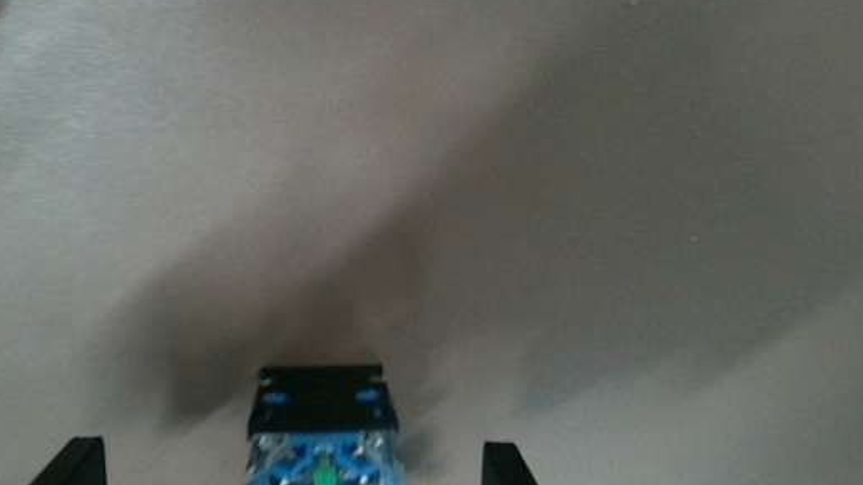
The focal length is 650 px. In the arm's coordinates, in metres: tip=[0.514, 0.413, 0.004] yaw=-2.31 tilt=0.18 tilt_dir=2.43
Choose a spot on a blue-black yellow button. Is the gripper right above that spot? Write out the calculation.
Blue-black yellow button: pixel (323, 462)
Spot straight below the gripper: (301, 457)
Error right in the picture ≈ 0.007 m
Error up in the picture ≈ 0.009 m
Picture right, in the arm's axes = (cos(yaw), sin(yaw)) = (cos(-2.31), sin(-2.31)) = (-0.674, -0.739)
Picture up, in the arm's axes = (-sin(yaw), cos(yaw)) = (0.739, -0.674)
Move = error right × picture right + error up × picture up = 0.007 × (-0.674, -0.739) + 0.009 × (0.739, -0.674) = (0.002, -0.011) m
Target = tip + move = (0.514, 0.413) + (0.002, -0.011) = (0.516, 0.402) m
Length of the move = √(0.002² + (-0.011)²) = 0.011 m
Lined up (within 0.02 m)? 0.011 < 0.02, so yes
